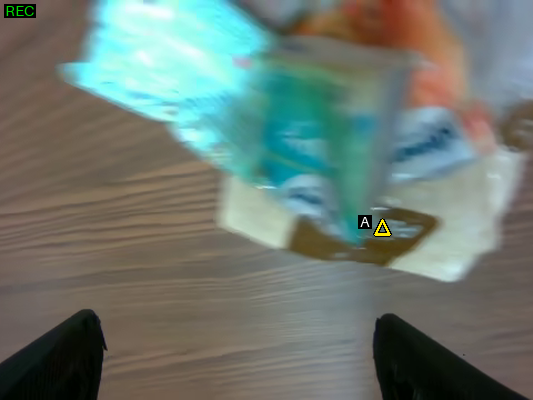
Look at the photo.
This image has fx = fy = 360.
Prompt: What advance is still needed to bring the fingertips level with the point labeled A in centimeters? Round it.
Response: Roughly 10 cm

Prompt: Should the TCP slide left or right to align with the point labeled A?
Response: Right

